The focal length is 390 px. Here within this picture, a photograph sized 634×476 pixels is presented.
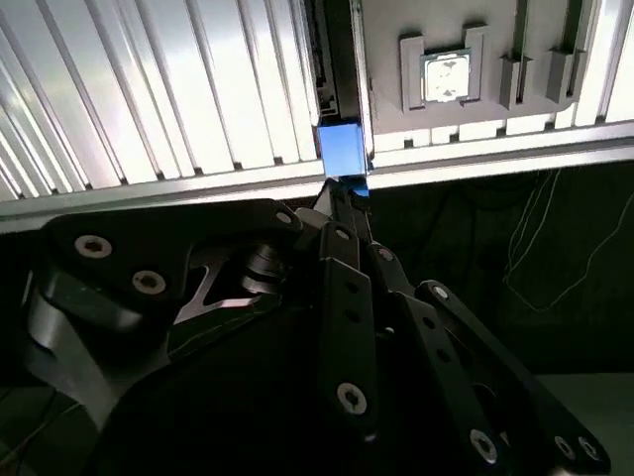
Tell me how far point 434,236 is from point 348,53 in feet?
4.12

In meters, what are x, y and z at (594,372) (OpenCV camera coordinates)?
(1.214, 0.592, 1.683)

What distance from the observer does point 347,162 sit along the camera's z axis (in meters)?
0.19

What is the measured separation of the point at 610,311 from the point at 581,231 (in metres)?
0.43

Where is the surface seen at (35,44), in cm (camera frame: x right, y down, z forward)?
(-23.4, -16.0, 32.3)

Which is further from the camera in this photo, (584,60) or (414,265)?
(414,265)

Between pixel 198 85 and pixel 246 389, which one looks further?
pixel 198 85

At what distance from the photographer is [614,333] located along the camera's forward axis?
5.165 ft

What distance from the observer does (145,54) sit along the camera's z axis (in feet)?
1.06

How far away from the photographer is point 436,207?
130.1 cm

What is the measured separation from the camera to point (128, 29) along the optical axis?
31.3 centimetres

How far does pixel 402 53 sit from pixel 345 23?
149mm

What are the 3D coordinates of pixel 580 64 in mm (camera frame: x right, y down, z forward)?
(190, -123, 278)

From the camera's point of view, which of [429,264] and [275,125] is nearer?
[275,125]

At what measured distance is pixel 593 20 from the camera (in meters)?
0.29

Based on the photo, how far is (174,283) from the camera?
7.4 cm

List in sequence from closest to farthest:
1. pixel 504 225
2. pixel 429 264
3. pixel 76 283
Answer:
pixel 76 283 → pixel 504 225 → pixel 429 264

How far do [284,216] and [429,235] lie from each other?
4.283 feet

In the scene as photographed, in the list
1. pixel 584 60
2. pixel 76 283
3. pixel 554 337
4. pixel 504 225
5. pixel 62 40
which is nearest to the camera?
pixel 76 283

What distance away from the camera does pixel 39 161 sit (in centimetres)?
38.3

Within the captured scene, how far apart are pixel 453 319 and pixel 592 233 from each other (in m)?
1.52

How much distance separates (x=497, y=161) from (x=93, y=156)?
0.38 meters

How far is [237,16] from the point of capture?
0.994 ft
